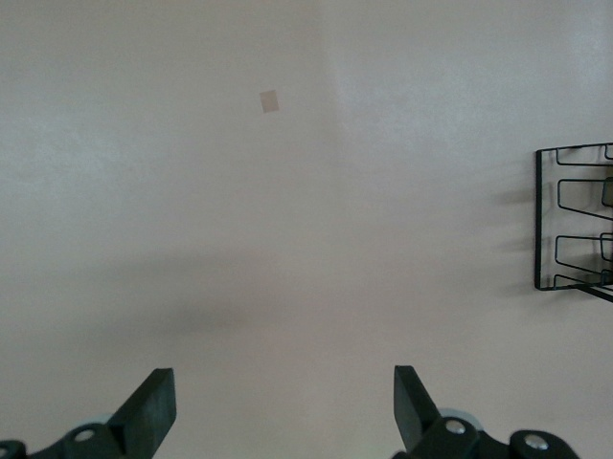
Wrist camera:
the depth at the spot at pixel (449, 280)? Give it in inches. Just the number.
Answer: 23.5
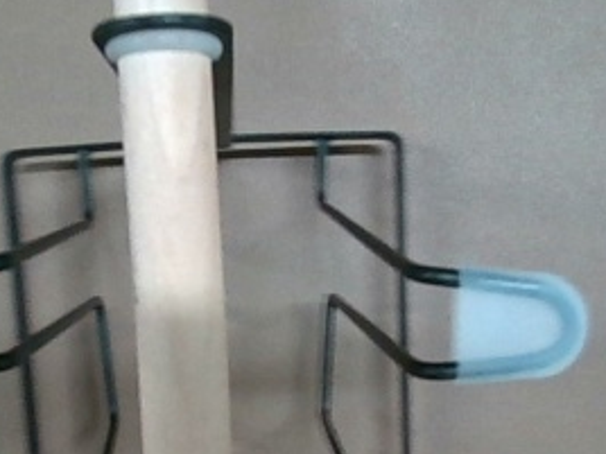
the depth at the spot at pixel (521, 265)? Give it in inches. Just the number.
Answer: 12.6
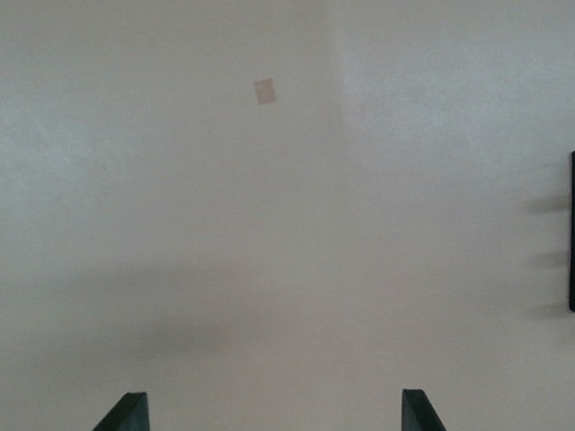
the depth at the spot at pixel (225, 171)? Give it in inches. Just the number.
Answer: 22.6
